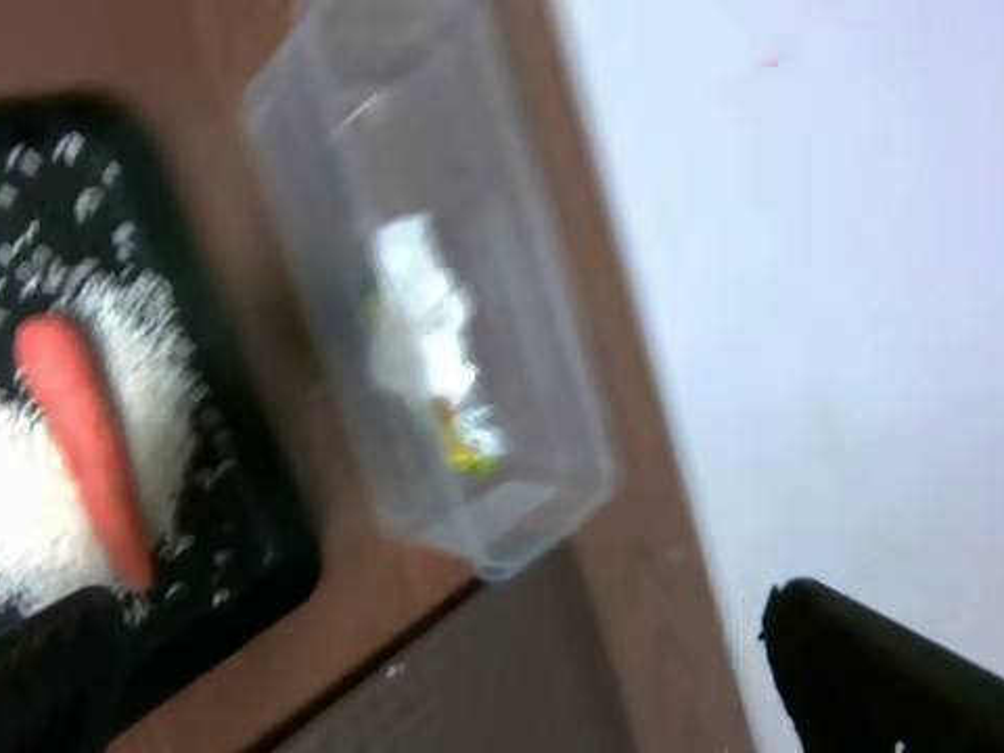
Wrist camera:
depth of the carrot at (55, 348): 30 centimeters
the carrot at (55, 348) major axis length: 13 centimeters
